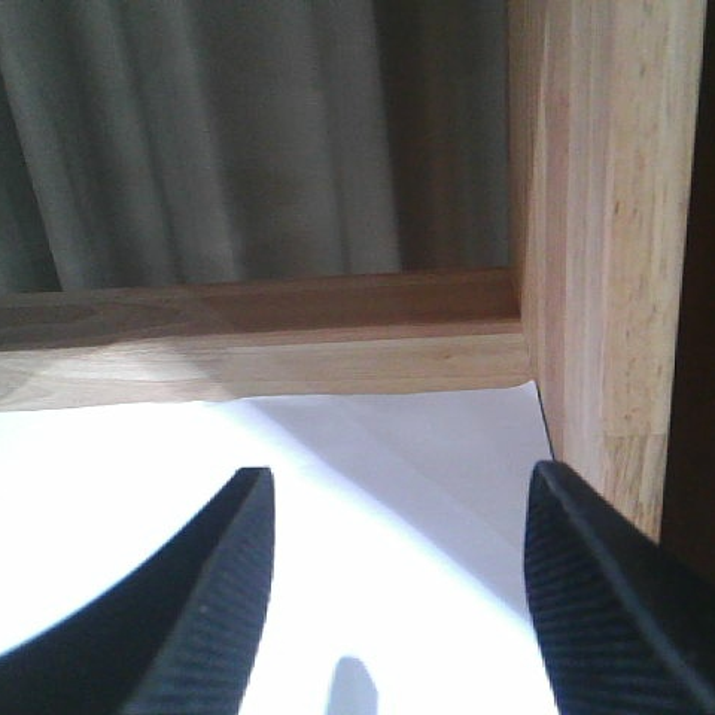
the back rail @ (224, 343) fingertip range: 28.5cm
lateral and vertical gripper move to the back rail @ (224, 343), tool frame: left: 8.9cm and down: 7.3cm
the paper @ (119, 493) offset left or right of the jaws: left: 10.5cm
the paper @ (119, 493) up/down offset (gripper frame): down: 8.8cm
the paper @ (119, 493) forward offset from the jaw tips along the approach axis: 14.3cm
